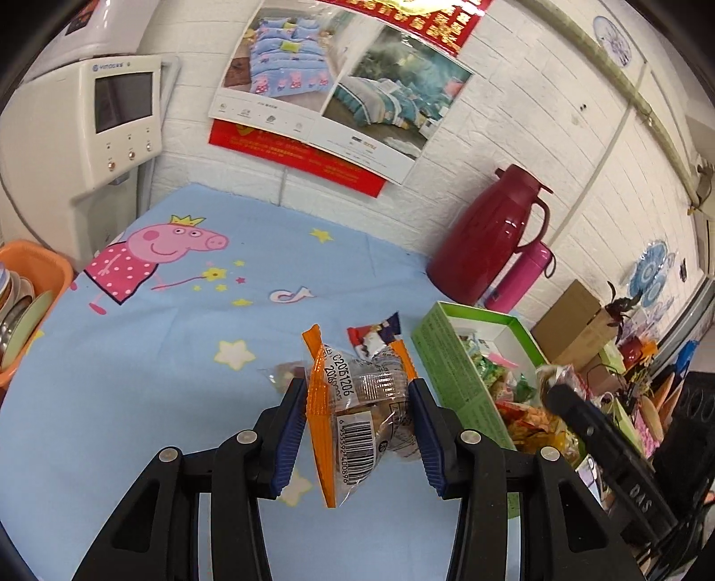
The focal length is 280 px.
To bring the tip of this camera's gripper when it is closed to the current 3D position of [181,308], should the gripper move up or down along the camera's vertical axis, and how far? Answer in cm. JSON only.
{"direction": "up", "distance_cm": 4.2}

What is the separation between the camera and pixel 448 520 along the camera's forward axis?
205 millimetres

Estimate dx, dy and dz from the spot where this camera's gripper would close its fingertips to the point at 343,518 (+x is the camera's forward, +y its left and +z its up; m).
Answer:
(0.049, 0.013, -0.132)

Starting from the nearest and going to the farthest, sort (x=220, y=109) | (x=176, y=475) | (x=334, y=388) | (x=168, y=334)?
(x=176, y=475)
(x=334, y=388)
(x=168, y=334)
(x=220, y=109)

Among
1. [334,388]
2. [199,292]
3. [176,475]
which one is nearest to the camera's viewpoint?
[176,475]

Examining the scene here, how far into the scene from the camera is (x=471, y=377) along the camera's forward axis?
27.9 cm

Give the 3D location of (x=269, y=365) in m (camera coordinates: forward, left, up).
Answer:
(0.260, 0.089, -0.051)

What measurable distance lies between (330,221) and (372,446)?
52.8 cm

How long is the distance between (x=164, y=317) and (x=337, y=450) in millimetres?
253

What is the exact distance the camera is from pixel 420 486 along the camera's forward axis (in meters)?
0.23

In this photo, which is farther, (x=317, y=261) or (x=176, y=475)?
(x=317, y=261)

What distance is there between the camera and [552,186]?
1.613 ft

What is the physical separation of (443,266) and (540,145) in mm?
380

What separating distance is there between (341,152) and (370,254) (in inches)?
8.05

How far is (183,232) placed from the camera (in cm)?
34.3

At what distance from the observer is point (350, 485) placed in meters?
0.08

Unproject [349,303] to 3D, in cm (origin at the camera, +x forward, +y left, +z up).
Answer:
(38.5, 1.3, 1.5)

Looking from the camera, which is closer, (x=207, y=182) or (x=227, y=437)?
(x=227, y=437)

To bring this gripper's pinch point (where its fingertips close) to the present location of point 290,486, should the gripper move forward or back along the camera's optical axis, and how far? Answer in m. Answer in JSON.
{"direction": "forward", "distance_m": 0.054}

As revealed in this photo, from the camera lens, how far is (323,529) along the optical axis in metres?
0.17

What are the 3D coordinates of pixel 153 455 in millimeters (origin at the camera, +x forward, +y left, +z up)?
(148, 159, -109)

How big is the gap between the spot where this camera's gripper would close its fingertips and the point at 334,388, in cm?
3.8

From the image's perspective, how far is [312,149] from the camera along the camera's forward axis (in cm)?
43.5

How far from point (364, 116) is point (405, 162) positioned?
116 mm

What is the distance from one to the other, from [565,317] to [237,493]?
948 millimetres

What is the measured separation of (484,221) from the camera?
460 mm

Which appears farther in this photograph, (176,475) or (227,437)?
(227,437)
